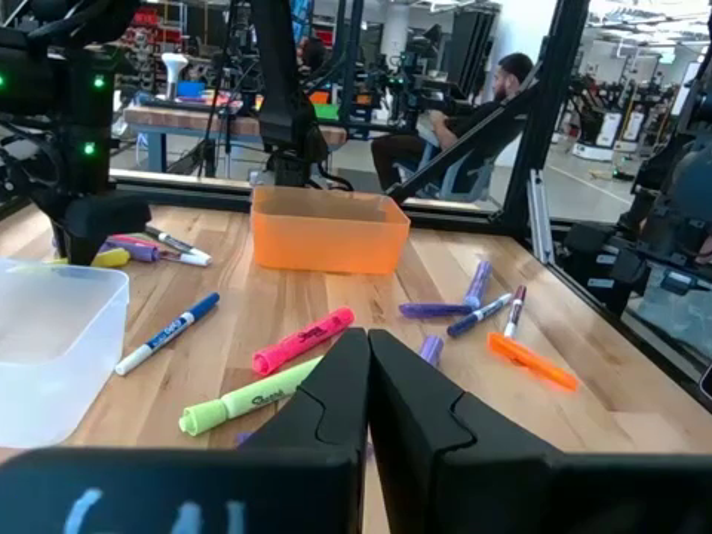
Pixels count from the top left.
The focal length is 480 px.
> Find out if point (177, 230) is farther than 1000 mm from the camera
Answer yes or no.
no
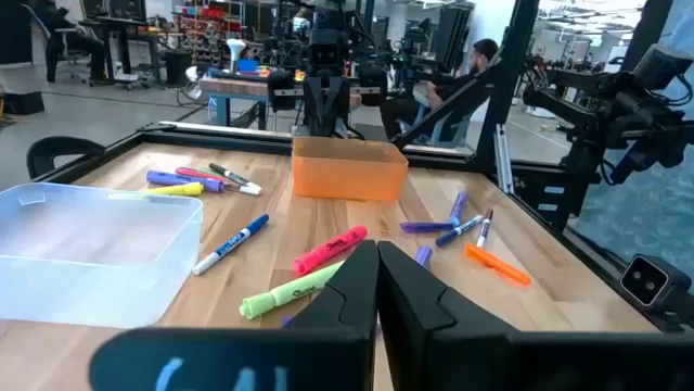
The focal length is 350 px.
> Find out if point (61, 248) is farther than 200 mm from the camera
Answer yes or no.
yes
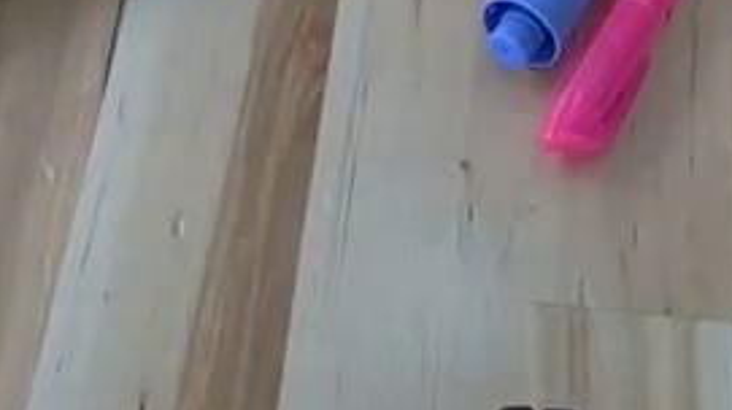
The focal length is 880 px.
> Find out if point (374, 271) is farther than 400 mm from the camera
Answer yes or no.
no
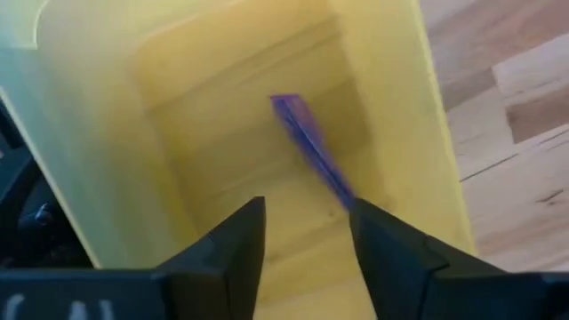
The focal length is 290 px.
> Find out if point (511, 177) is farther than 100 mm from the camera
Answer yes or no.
yes
